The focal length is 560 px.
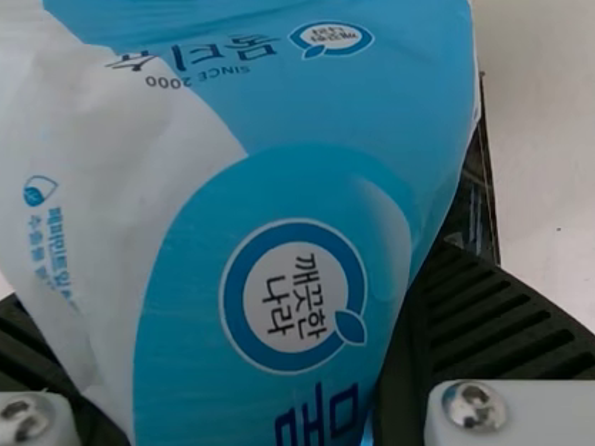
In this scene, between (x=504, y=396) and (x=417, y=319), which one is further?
(x=417, y=319)

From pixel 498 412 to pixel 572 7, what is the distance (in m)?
0.09

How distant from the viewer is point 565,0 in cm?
11.0

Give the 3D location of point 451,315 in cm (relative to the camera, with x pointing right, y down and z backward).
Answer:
(2.5, 1.5, -9.0)

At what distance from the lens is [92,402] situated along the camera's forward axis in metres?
0.08

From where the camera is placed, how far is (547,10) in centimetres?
11.1

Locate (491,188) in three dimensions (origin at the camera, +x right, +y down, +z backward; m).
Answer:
(0.044, -0.008, -0.125)

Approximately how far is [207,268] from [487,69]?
78 millimetres

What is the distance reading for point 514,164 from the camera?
12.2 centimetres

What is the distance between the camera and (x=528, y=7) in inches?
4.38

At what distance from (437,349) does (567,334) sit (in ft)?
0.07

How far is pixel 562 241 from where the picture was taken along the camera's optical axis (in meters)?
0.13

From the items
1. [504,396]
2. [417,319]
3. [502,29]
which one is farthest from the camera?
[502,29]

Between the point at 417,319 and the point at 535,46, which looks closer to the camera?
the point at 417,319

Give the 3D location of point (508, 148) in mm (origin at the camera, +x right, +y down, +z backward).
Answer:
(47, -16, -121)

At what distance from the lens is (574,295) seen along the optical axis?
5.14 inches

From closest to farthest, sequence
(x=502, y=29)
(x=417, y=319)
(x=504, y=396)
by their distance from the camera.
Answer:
(x=504, y=396), (x=417, y=319), (x=502, y=29)

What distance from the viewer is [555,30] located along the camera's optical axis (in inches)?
4.40

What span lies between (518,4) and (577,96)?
0.02 meters

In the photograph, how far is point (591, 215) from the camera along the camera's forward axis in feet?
0.41

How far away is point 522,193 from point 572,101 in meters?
0.02

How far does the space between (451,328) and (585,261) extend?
5.9cm
